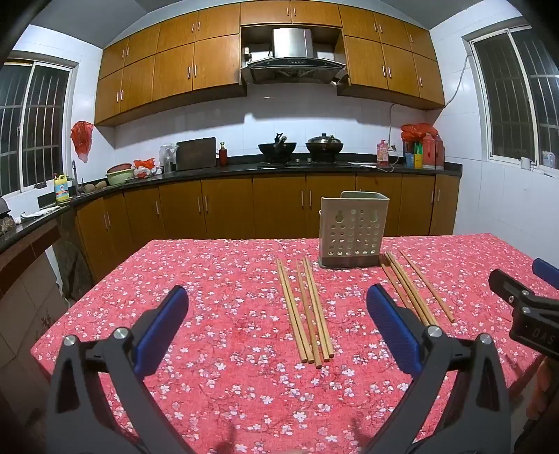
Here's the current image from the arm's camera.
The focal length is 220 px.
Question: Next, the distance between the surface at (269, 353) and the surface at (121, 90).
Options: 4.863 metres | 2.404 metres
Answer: 2.404 metres

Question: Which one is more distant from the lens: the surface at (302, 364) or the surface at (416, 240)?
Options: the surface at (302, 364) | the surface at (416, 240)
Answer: the surface at (416, 240)

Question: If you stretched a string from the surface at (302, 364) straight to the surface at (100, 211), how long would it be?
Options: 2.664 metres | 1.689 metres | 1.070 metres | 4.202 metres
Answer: 1.689 metres

